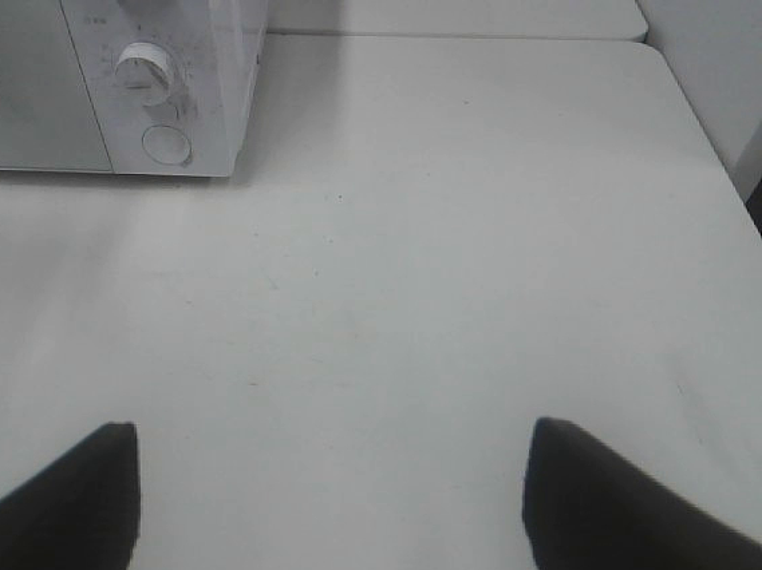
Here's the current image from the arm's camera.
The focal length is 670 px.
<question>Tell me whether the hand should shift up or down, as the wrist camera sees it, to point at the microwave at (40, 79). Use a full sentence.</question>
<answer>The gripper, to aim squarely at the microwave at (40, 79), must move in the image up.</answer>
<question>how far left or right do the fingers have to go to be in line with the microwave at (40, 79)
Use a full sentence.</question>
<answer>For the fingers to line up with the microwave at (40, 79), the hand should shift 19.1 centimeters left.</answer>
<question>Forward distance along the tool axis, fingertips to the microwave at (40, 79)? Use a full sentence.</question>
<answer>Counting only the direction the gripper points, the microwave at (40, 79) is ahead of the jaw tips by 38.5 centimeters.</answer>
